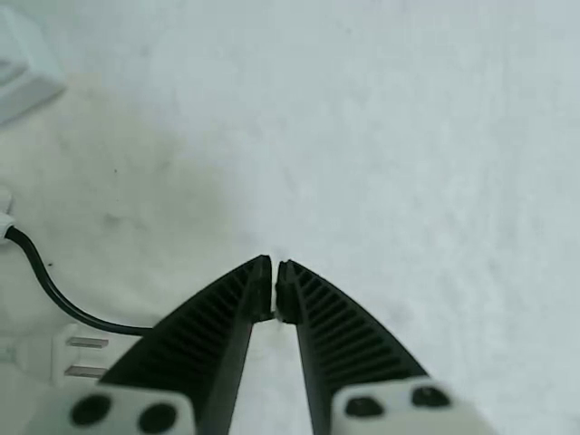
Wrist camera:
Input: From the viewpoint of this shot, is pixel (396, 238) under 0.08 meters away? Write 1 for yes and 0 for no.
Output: 0
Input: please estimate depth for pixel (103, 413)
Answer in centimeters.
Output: 7.2 centimeters
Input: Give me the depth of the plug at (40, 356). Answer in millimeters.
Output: 163 millimeters
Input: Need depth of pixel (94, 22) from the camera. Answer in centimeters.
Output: 15.8 centimeters
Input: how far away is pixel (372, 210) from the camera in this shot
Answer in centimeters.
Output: 16.6 centimeters
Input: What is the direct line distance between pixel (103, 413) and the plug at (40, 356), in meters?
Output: 0.116 meters
